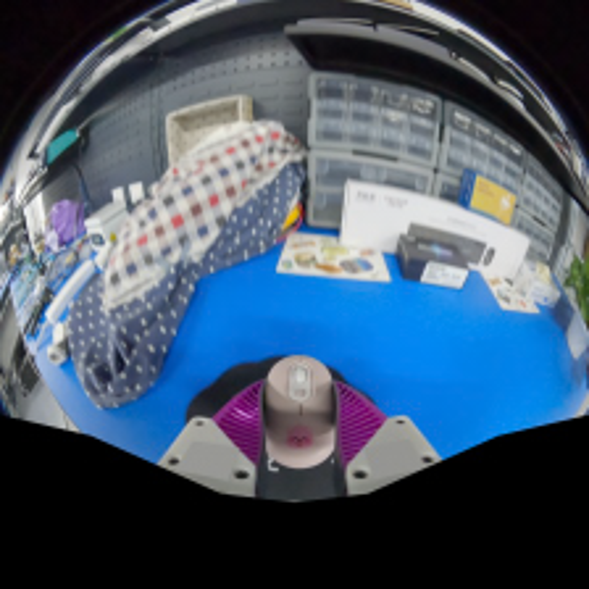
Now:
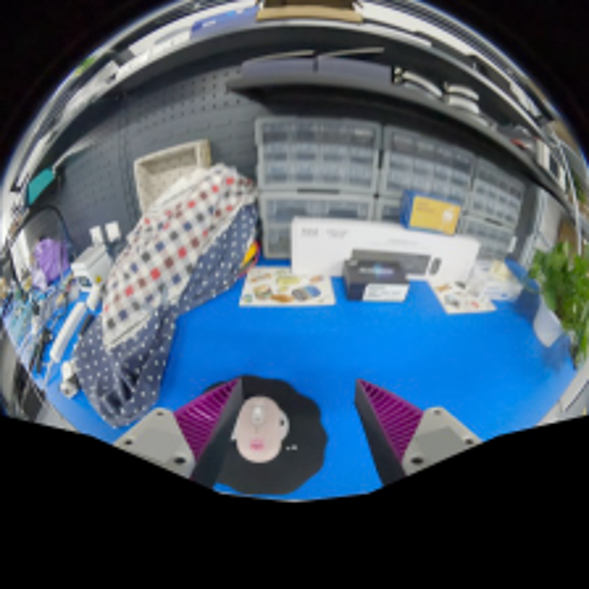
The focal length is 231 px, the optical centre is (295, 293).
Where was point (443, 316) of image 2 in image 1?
[495, 311]
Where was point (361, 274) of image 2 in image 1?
[420, 251]
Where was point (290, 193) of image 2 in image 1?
[344, 153]
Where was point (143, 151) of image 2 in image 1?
[177, 106]
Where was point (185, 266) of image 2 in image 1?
[215, 218]
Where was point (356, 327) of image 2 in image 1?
[415, 310]
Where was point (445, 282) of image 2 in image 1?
[496, 276]
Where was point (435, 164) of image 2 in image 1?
[491, 149]
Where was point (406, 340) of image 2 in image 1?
[467, 331]
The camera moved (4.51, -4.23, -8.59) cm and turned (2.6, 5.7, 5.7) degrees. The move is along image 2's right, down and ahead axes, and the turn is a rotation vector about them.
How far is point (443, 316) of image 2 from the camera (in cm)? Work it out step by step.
Same point in image 1: (495, 311)
Lens distortion: too large to triangulate
Depth ≈ 46.5 cm
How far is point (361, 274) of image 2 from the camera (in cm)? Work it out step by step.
Same point in image 1: (420, 251)
Lens distortion: too large to triangulate
Depth ≈ 50.2 cm
